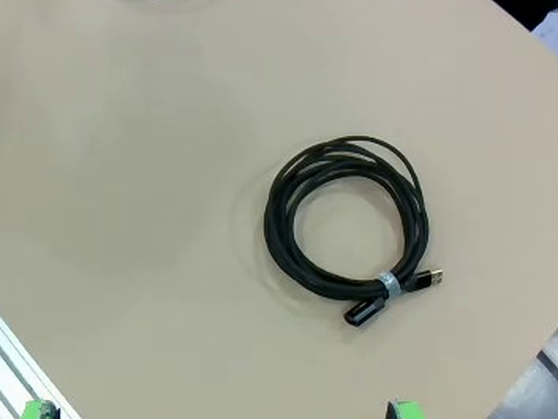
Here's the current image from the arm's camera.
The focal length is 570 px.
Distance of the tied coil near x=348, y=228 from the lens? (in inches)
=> 18.8 inches.
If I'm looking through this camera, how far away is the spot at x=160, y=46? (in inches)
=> 21.0 inches.
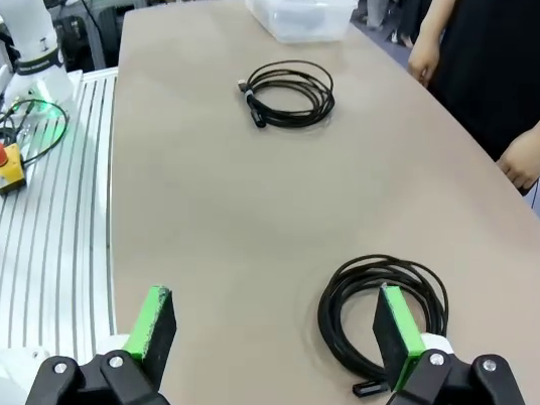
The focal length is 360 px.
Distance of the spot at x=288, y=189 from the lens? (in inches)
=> 18.5 inches.
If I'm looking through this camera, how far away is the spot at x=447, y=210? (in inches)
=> 18.2 inches.
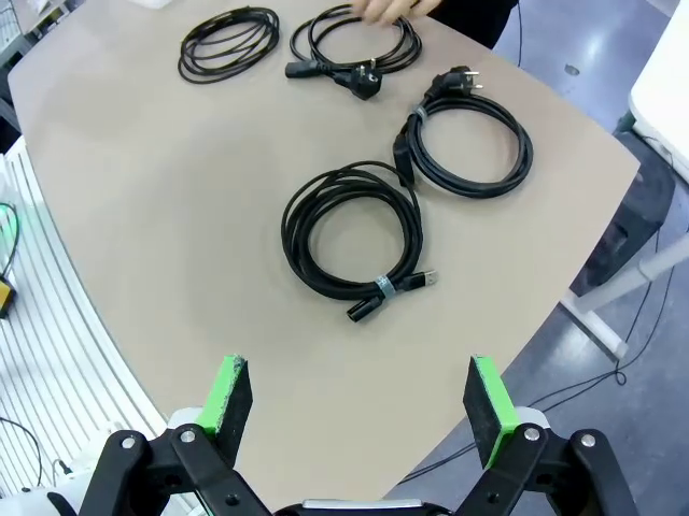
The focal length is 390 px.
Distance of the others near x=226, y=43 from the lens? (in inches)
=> 20.1 inches.
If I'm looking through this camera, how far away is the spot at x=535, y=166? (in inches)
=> 15.5 inches.
